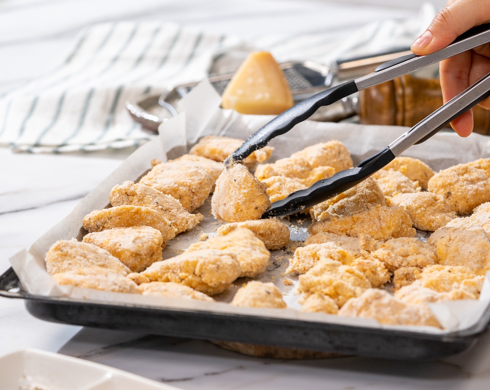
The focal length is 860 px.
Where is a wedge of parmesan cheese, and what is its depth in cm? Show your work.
Location: (258, 87)
Edges: (223, 98), (285, 79)
Apparent span = sqrt((285 - 223)^2 + (98 - 79)^2) = 65 px
Physical span: about 5.3 cm
Distance from the camera = focal length * physical span / apparent span = 860 * 5.3 / 65 = 70.1 cm
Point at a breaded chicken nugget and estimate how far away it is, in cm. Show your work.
Location: (369, 224)
Edges: (308, 228), (411, 222)
Apparent span = sqrt((411 - 308)^2 + (228 - 222)^2) = 103 px
Physical span: about 6.0 cm
Distance from the camera = focal length * physical span / apparent span = 860 * 6.0 / 103 = 50.1 cm
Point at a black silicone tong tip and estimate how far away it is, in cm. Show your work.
Location: (290, 119)
Edges: (224, 160), (354, 81)
Apparent span = sqrt((354 - 224)^2 + (160 - 81)^2) = 152 px
Physical span: about 8.9 cm
Distance from the camera = focal length * physical span / apparent span = 860 * 8.9 / 152 = 50.4 cm
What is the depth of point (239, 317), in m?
0.40
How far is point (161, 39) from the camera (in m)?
0.96
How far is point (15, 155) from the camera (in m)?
0.71
